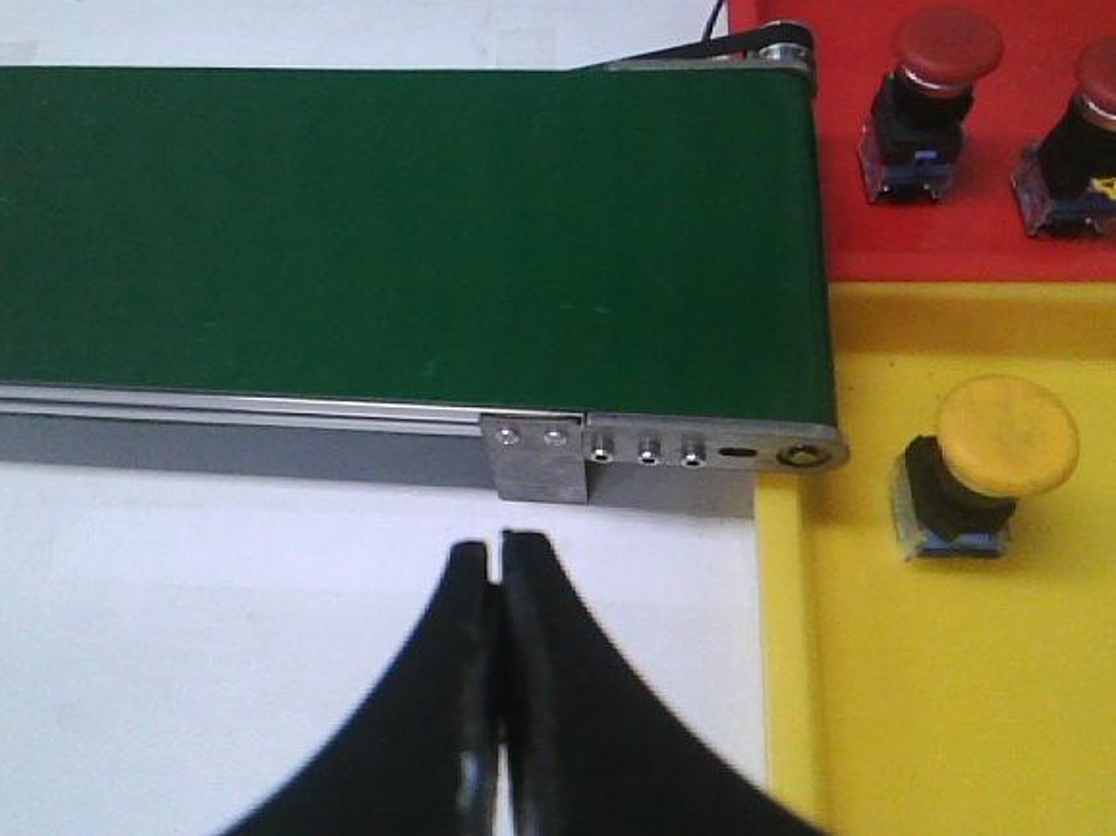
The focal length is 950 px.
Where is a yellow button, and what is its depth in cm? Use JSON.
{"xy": [1006, 433], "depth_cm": 27.4}
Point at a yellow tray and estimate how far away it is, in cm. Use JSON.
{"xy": [943, 692], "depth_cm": 31.1}
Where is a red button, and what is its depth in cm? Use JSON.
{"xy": [947, 45], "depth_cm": 34.8}
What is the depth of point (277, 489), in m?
0.376
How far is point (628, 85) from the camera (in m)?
0.365
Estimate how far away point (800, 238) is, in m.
0.325
